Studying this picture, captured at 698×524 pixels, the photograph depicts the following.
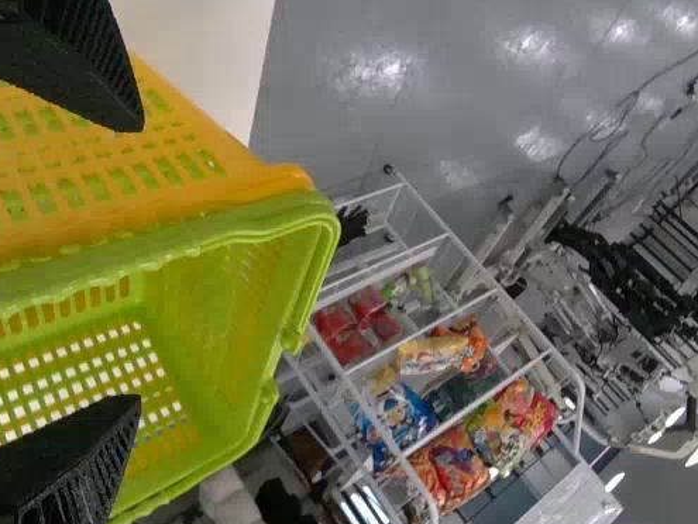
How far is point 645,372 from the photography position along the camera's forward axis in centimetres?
319.6

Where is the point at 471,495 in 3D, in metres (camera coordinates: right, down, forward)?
(0.383, 0.728, 1.713)

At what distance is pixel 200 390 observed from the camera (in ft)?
1.77

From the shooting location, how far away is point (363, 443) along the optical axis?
1691 mm

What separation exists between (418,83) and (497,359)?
40.72 inches

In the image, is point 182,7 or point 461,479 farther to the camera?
point 461,479

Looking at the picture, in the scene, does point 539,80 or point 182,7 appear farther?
point 539,80

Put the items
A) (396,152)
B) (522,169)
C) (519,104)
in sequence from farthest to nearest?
(522,169) > (519,104) > (396,152)

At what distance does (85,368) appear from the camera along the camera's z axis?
20.57 inches

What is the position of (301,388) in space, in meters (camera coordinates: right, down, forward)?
(-0.315, 0.833, 3.666)

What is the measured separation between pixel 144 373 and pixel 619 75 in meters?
3.09

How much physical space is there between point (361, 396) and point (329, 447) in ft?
7.72

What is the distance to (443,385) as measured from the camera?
2108mm

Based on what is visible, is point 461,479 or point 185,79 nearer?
point 185,79

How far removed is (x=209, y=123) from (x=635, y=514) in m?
7.63

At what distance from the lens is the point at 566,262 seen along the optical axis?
3655mm

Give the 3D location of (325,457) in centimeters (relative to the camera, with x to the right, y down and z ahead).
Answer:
(-16.5, 135.9, 385.1)

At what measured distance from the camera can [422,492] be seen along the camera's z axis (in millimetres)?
1406

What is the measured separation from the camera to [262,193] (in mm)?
284

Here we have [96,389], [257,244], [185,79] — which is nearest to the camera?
[257,244]

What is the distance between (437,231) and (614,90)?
1.27 meters

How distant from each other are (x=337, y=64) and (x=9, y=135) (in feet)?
4.69

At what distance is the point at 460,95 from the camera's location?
2.14 m
